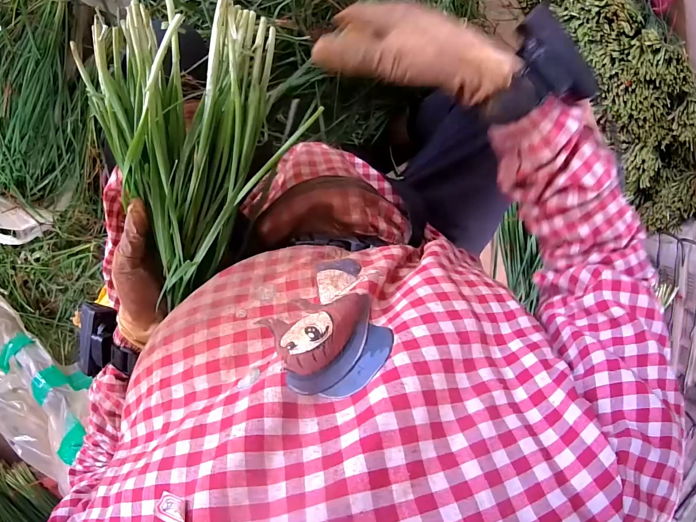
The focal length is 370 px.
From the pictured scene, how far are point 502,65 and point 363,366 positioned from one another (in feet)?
0.65

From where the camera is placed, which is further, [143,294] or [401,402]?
[143,294]

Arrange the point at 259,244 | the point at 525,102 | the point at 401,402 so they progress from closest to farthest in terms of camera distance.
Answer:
the point at 401,402 < the point at 525,102 < the point at 259,244

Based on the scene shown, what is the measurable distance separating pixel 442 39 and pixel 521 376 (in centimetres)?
20.7

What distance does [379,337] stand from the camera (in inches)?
8.12

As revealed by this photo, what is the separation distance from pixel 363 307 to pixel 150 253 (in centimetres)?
17.8

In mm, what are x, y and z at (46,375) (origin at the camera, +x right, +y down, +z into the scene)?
(-568, 246, 521)

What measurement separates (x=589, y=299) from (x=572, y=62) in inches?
6.08

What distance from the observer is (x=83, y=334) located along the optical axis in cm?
28.5

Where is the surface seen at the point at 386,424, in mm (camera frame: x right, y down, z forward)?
(17, 68, 144)

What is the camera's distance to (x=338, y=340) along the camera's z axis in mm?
194

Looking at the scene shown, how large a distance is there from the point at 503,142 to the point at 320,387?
206 millimetres

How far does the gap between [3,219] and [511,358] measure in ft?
2.59

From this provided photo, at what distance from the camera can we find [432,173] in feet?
1.31

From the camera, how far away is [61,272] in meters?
0.62

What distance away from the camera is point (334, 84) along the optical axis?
1.557 ft

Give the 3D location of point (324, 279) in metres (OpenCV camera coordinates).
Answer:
(-0.015, 0.012, 0.234)

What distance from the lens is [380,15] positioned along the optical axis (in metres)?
0.23

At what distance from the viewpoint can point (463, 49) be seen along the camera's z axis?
200 millimetres

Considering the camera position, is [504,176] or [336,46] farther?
[504,176]

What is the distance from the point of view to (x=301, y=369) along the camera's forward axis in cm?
17.3

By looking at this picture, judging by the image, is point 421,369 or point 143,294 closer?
point 421,369

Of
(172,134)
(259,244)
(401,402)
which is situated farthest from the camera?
(259,244)
